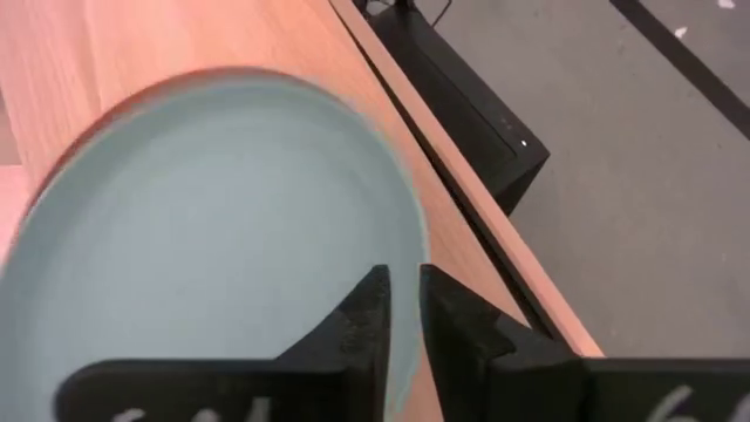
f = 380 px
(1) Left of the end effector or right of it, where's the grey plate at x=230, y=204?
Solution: Left for the grey plate at x=230, y=204.
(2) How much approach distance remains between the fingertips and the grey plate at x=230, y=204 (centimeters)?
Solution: Close to 8.9 centimeters.
